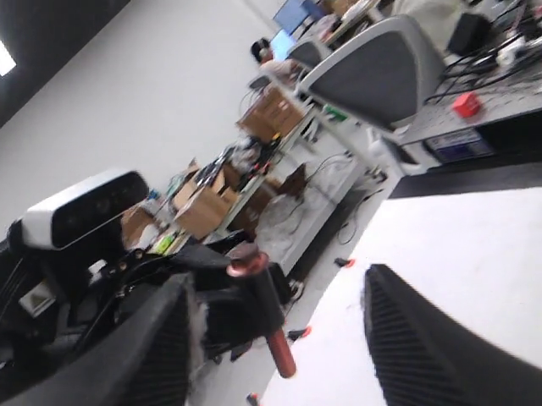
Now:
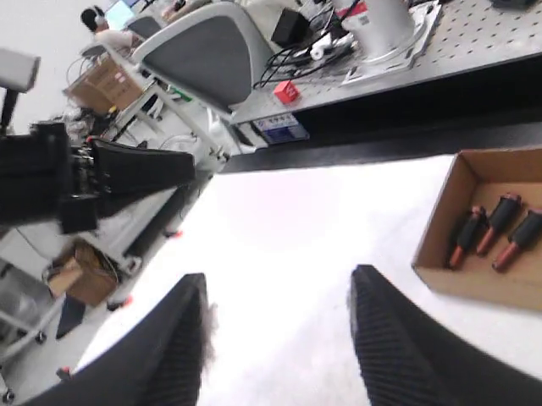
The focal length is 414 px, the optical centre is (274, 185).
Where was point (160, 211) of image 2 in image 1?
[318, 235]
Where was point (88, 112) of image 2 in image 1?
[256, 141]
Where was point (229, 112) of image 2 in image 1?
[392, 129]
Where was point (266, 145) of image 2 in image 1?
[438, 164]
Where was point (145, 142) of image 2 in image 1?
[303, 165]
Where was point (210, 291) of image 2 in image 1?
hidden
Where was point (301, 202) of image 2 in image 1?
[491, 227]
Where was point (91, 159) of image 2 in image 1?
moved
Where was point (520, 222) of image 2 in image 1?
out of view
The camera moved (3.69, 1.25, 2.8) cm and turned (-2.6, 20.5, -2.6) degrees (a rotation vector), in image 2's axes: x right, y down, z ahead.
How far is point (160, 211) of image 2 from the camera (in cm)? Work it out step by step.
Match in image 1: (318, 235)
Lens distortion: small
Corrected for the turn = (318, 235) rotated by (2.6, -20.5, 2.6) degrees = (166, 215)
Disparity in x = 166 - 160 = 6 px, too small to triangulate
Estimated depth ≈ 277.7 cm
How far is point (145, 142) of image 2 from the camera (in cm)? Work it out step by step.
Match in image 1: (303, 165)
Lens distortion: small
Corrected for the turn = (303, 165) rotated by (2.6, -20.5, 2.6) degrees = (153, 143)
Disparity in x = 153 - 145 = 8 px, too small to triangulate
Estimated depth ≈ 300.7 cm
